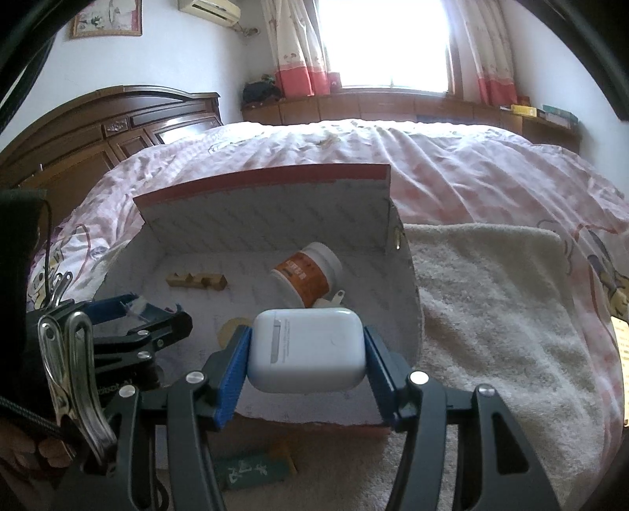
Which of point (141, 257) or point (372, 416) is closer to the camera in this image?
point (372, 416)

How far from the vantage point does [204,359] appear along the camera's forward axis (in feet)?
0.55

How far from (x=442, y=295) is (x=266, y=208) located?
0.554 feet

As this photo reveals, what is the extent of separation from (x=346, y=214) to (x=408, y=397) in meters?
0.16

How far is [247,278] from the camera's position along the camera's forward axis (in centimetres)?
22.5

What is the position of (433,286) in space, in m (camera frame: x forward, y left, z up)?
(0.181, -0.109, -0.015)

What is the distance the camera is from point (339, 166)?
0.17 metres

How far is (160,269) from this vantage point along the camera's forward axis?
262 millimetres

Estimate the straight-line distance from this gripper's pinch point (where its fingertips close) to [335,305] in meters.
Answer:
0.04

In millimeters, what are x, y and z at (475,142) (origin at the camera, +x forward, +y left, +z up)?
(360, -360, 266)

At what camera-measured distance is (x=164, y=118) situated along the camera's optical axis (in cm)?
109.4

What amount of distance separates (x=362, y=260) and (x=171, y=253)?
234 millimetres

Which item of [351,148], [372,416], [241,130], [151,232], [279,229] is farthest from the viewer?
[241,130]

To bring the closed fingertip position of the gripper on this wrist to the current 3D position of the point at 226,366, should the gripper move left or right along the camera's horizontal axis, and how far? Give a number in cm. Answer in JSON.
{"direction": "left", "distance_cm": 3.0}

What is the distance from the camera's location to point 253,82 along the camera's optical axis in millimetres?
1986

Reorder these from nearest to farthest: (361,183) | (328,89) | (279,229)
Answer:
1. (361,183)
2. (279,229)
3. (328,89)

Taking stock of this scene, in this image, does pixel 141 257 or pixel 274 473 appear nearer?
pixel 274 473

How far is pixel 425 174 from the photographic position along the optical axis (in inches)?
11.85

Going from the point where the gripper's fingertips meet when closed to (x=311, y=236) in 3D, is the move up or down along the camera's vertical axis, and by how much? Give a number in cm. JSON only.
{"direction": "up", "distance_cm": 6.7}

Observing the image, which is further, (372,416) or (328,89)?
(328,89)

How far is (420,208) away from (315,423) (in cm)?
26.3

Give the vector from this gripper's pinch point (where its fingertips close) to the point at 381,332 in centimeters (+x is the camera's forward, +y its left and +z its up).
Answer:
(3.2, -5.4, -0.9)

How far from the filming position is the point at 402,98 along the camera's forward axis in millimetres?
1609

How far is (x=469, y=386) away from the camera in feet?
0.39

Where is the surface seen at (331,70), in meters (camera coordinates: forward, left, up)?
(1.953, -0.304, 2.157)

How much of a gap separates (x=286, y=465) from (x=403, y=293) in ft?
0.43

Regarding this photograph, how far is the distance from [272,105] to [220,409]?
97.29 inches
